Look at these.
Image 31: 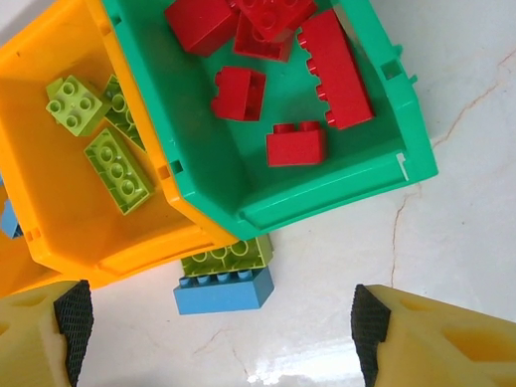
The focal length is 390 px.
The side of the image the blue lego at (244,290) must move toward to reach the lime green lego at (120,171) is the left.
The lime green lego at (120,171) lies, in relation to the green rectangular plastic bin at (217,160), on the left side of it in the image.
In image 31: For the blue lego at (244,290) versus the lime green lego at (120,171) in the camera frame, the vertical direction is down.
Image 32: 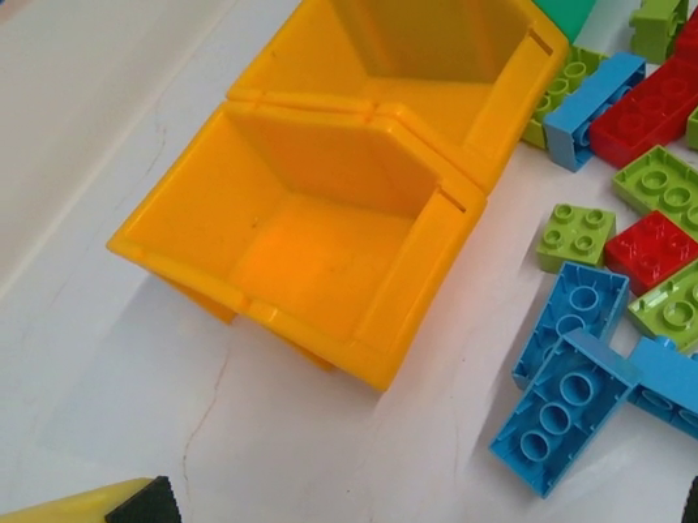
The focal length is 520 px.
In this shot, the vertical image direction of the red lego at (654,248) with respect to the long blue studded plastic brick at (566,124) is down.
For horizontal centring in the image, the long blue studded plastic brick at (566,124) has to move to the left.
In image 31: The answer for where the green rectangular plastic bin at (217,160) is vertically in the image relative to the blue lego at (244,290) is up.
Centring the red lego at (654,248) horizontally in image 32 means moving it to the left.
